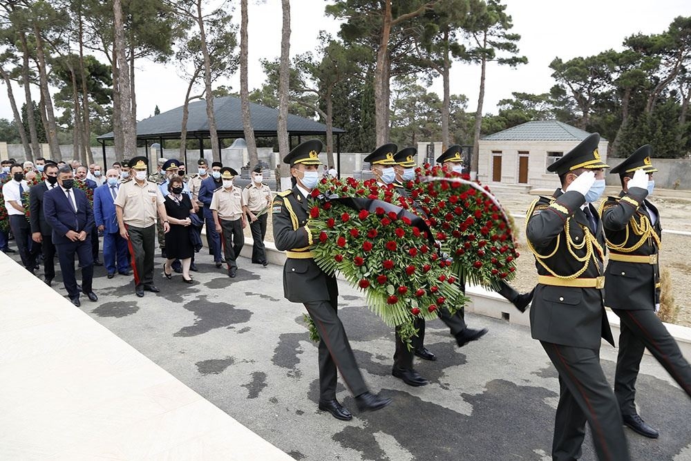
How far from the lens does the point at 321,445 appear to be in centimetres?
364

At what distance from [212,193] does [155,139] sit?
2842 cm

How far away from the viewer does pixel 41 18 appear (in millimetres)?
24766

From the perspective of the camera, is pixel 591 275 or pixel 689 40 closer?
pixel 591 275

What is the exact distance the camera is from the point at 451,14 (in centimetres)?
2202

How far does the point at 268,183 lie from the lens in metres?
27.6

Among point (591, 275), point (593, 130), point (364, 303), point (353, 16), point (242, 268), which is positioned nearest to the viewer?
point (591, 275)

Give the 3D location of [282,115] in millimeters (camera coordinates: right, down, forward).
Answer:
(-2023, -3692, 16625)

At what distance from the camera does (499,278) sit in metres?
4.88

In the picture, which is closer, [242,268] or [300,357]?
[300,357]

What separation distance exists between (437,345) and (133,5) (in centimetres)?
2250

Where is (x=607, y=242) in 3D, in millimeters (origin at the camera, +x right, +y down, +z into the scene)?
(2062, 98, 4086)

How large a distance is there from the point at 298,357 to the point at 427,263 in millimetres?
1994

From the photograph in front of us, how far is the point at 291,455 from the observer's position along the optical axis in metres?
3.52

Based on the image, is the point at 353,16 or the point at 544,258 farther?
the point at 353,16

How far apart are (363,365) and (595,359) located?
7.91 feet

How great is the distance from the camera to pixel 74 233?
22.8ft

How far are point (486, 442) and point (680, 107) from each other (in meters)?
36.3

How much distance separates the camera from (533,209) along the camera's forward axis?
3.35 meters

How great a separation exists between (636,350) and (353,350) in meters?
2.62

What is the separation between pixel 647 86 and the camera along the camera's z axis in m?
32.7

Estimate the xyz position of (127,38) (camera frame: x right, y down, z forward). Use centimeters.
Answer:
(-1101, -971, 2625)

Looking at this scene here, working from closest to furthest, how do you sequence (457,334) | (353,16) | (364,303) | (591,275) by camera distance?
1. (591,275)
2. (457,334)
3. (364,303)
4. (353,16)
